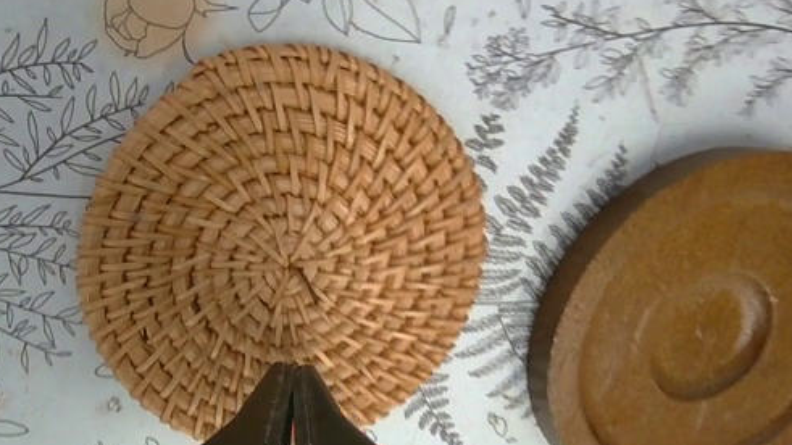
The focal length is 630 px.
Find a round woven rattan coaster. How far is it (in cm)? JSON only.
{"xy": [286, 215], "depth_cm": 14.4}
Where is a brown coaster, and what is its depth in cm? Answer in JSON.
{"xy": [673, 357], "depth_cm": 18.0}
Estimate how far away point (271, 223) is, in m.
0.144
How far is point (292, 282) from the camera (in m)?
0.150
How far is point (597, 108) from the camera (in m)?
0.158
